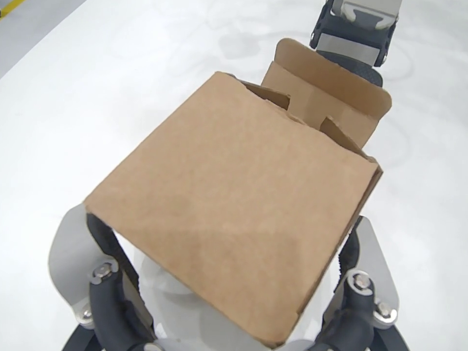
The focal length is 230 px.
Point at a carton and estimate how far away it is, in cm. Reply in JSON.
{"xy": [236, 209], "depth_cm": 8.2}
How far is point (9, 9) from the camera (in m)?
1.213
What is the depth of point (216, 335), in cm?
13.7
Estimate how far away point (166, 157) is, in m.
0.087
